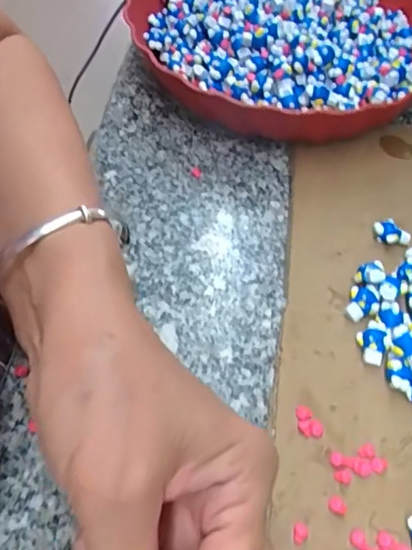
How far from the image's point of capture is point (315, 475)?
0.24m

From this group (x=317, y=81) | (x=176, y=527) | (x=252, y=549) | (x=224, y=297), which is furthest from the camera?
(x=317, y=81)

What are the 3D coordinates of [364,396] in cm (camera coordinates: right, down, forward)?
(8.2, 6.3, 25.9)

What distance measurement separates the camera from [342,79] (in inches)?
13.23

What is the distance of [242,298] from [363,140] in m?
0.15

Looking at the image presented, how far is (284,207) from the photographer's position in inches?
12.93

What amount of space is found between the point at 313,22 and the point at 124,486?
35.8cm

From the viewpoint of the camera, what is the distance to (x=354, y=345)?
272mm

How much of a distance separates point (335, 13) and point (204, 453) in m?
0.39

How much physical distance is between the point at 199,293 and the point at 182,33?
8.89 inches

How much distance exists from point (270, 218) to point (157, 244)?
0.245ft

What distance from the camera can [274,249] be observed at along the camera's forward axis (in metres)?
0.31

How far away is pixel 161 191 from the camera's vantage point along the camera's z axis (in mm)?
333

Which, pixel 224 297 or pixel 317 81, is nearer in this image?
pixel 224 297

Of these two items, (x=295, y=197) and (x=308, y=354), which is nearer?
(x=308, y=354)

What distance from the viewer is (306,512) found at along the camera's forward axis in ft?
0.75

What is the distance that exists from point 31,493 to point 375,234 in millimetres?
235

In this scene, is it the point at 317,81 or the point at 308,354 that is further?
the point at 317,81

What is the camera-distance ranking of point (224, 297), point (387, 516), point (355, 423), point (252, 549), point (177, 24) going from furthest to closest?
point (177, 24), point (224, 297), point (355, 423), point (387, 516), point (252, 549)

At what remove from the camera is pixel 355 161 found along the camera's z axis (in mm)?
343

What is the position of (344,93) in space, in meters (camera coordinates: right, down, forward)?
(0.095, -0.124, 0.335)

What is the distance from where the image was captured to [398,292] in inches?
11.04

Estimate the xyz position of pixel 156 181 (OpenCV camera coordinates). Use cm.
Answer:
(-3.3, -6.3, 33.9)
